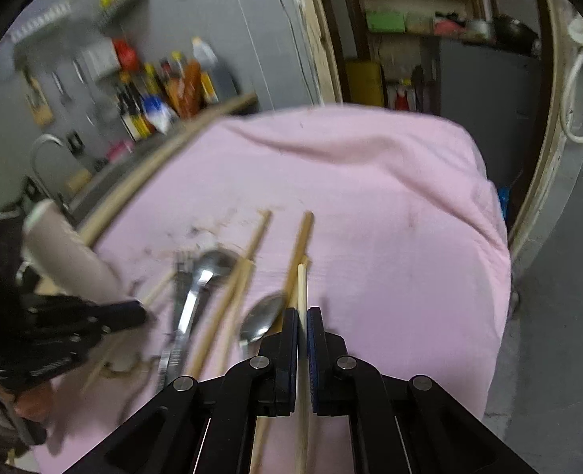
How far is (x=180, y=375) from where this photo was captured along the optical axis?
0.144m

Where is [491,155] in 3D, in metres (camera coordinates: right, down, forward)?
(0.883, -0.384, 0.773)

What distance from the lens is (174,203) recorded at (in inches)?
11.97

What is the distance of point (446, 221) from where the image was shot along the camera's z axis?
165 millimetres

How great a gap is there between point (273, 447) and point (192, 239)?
20.4 cm

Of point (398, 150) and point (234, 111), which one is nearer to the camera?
point (398, 150)

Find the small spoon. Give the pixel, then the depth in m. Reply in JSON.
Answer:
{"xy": [261, 320], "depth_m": 0.151}

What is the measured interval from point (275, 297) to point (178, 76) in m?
0.913

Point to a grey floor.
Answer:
[559,304]

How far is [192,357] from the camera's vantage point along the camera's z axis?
154mm

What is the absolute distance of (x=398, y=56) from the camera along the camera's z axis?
1274mm

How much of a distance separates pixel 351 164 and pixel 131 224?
0.313m

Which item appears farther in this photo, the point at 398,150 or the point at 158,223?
the point at 158,223

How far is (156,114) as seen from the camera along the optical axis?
2.147 feet

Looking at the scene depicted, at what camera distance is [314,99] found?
648mm

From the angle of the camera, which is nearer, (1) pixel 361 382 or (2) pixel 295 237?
(1) pixel 361 382

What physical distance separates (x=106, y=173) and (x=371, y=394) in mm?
945

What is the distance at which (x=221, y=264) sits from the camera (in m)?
0.202

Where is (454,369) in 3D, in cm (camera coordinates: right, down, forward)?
(9.0, 7.2, 9.8)
